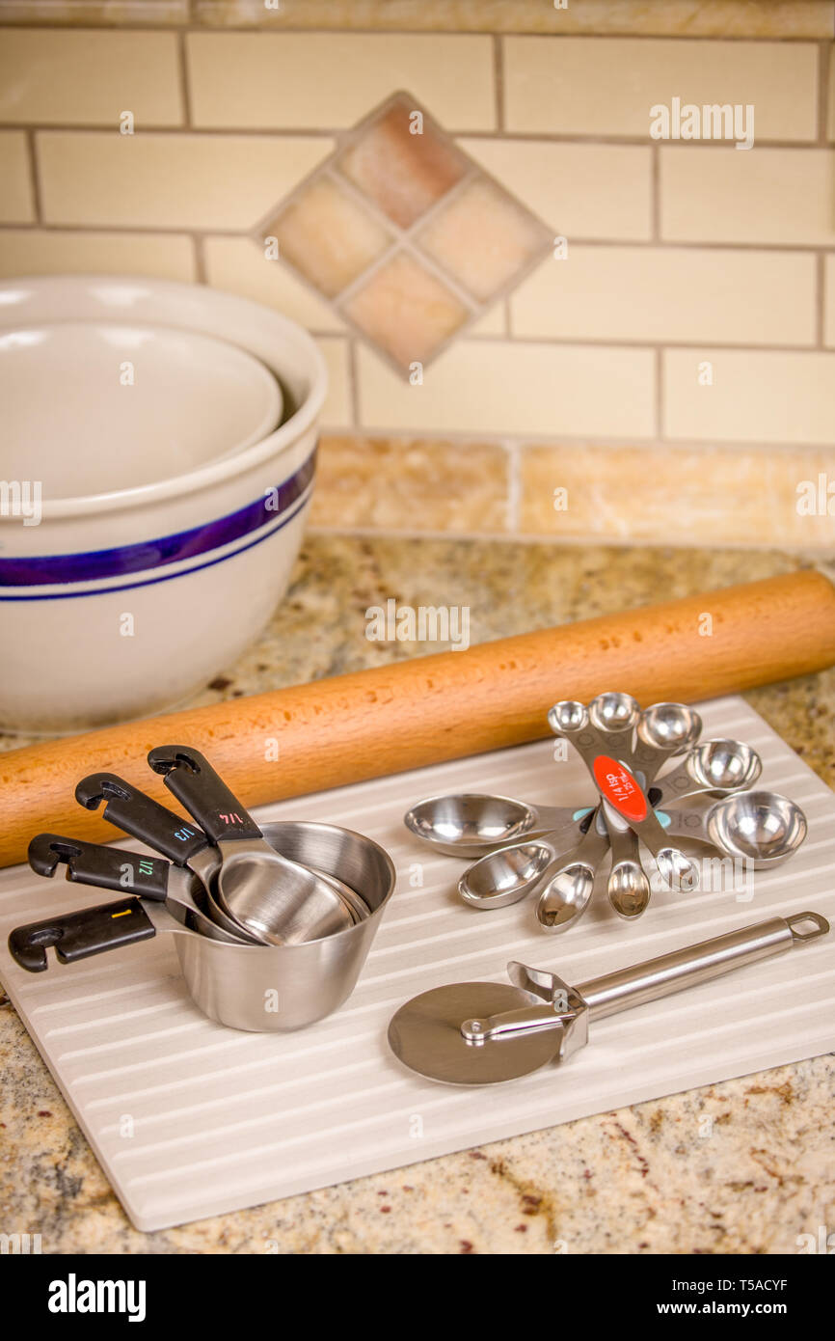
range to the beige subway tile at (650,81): 43.5 inches.
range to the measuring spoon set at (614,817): 37.8 inches.
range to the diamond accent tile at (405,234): 46.1 inches.
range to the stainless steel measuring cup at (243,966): 34.0 inches.
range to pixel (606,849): 37.9 inches.
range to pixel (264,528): 40.7 inches.
